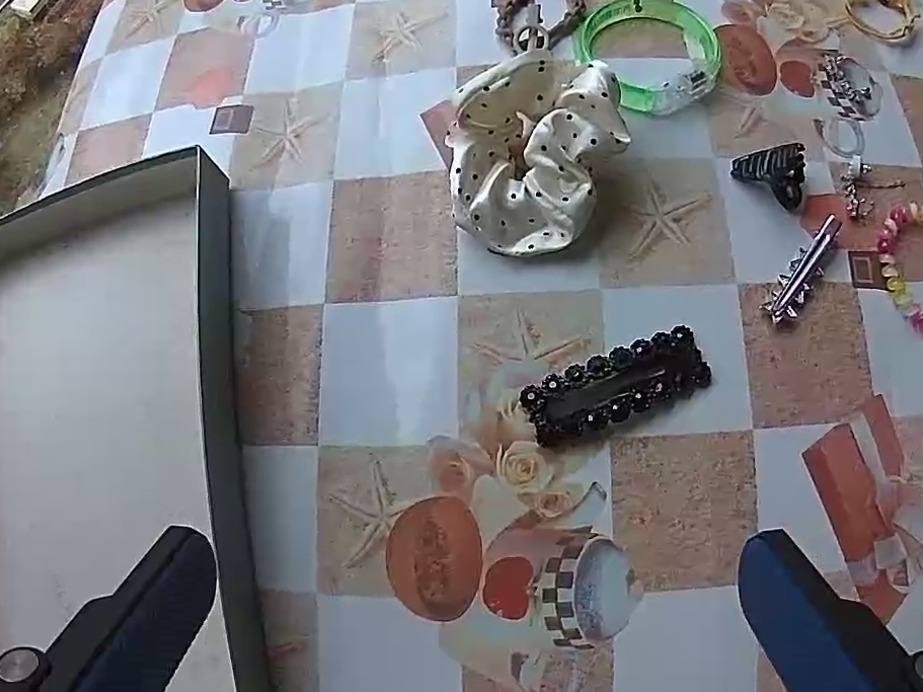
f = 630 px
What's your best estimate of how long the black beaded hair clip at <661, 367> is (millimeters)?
The maximum extent of the black beaded hair clip at <661, 367> is roughly 81 mm.

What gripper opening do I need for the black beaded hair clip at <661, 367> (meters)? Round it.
The breadth of the black beaded hair clip at <661, 367> is about 0.03 m.

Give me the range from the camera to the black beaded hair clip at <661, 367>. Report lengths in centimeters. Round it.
The distance from the camera to the black beaded hair clip at <661, 367> is 26 cm.

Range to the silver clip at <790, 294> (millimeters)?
Along the camera's viewing axis, the silver clip at <790, 294> is 260 mm out.

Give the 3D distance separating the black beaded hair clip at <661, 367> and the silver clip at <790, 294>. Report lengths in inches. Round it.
The distance separating the black beaded hair clip at <661, 367> and the silver clip at <790, 294> is roughly 3 in.

